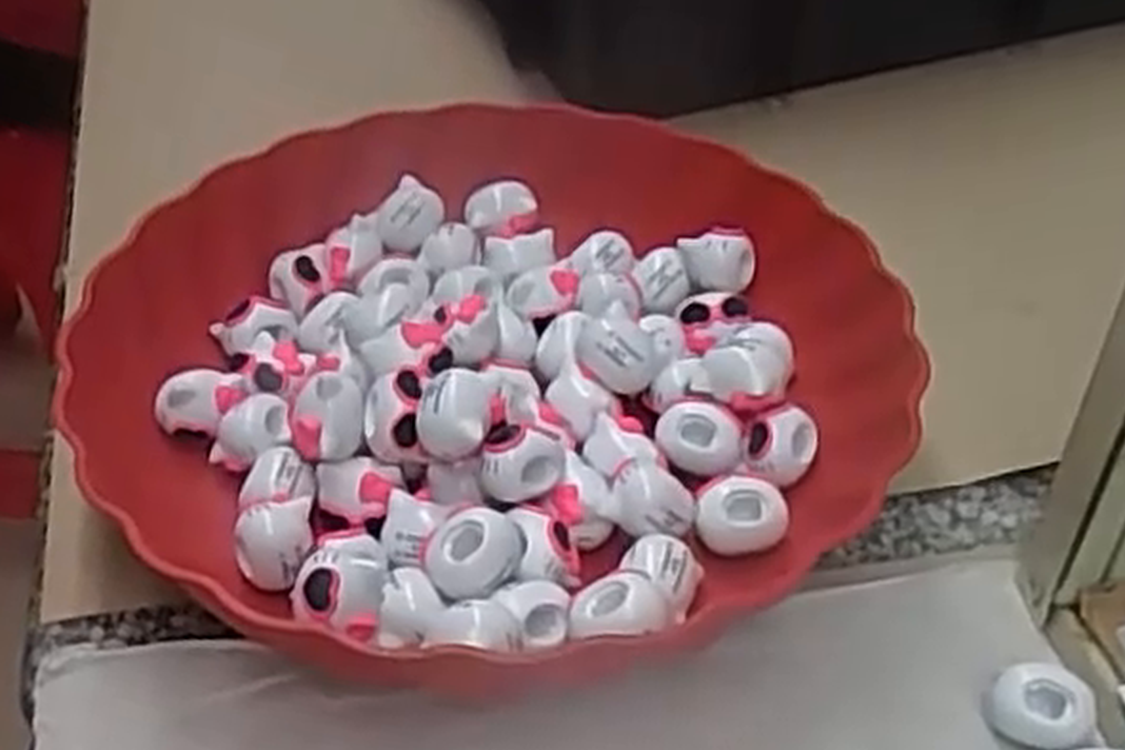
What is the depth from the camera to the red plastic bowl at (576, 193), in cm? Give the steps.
Opposite edges: (53, 384), (930, 384)
Actual span parallel to the image plane ≈ 27.1 cm
Span in pixels = 930 - 53 = 877 px
Focal length ≈ 1340 px
Distance = focal length · actual span / span in pixels = 1340 · 27.1 / 877 = 41.4 cm
